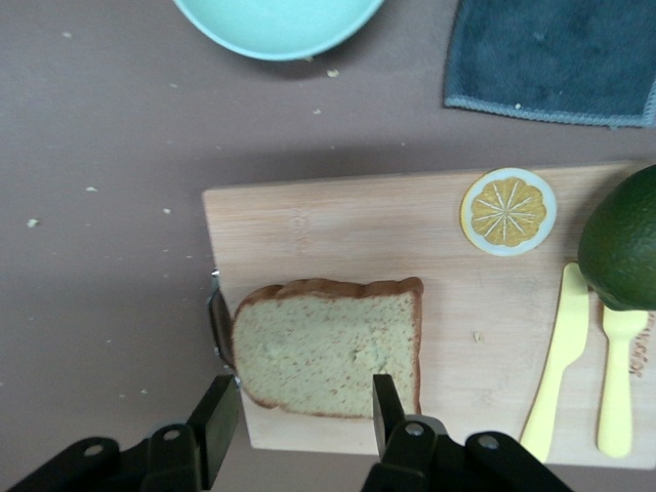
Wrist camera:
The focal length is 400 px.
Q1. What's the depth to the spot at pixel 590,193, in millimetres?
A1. about 246 mm

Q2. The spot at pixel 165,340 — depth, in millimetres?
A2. about 349 mm

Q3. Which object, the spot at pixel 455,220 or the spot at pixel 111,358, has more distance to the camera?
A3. the spot at pixel 111,358

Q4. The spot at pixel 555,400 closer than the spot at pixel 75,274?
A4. yes

